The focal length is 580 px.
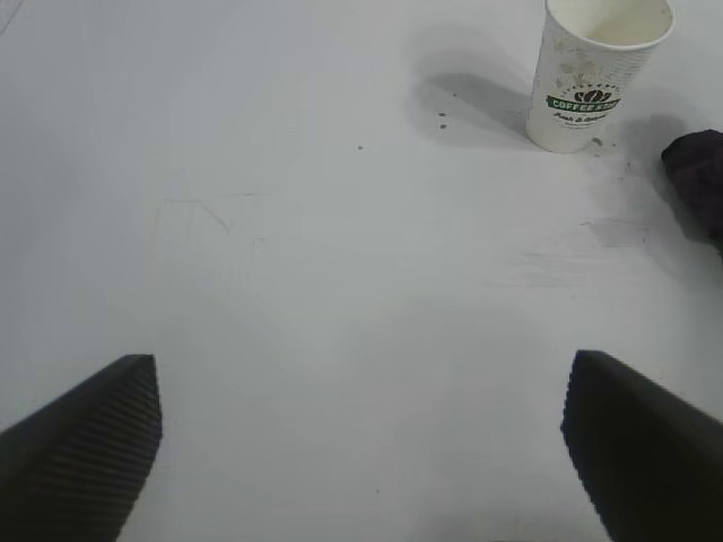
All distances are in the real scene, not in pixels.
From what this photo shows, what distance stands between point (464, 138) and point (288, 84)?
0.158 m

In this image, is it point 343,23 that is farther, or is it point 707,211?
point 343,23

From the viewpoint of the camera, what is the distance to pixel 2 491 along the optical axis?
7.2 centimetres

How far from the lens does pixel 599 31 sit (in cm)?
42.4

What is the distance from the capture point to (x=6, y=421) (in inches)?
13.78

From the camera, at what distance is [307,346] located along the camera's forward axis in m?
0.375

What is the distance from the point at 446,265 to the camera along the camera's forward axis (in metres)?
0.408

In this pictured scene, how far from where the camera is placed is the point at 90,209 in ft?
1.407

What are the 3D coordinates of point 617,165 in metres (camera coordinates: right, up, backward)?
(0.194, 0.070, -0.456)

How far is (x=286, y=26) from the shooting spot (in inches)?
21.22

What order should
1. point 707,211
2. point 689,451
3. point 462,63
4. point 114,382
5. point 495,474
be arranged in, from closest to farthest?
point 689,451, point 114,382, point 495,474, point 707,211, point 462,63

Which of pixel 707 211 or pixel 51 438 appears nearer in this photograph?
pixel 51 438

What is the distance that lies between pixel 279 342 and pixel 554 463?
7.11 inches

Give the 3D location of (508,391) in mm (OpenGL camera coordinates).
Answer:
(87, -84, -362)

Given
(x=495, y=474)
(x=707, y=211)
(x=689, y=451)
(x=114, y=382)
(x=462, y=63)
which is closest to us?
(x=689, y=451)

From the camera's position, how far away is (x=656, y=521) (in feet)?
0.303

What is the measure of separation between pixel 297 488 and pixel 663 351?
243mm

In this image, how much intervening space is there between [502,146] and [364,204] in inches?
4.90

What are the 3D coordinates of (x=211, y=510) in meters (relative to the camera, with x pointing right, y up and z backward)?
(-0.087, -0.142, -0.325)

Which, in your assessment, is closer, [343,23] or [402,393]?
[402,393]

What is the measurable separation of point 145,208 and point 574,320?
1.027 ft

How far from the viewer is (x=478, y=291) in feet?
1.304

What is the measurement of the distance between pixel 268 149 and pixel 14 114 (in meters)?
0.211
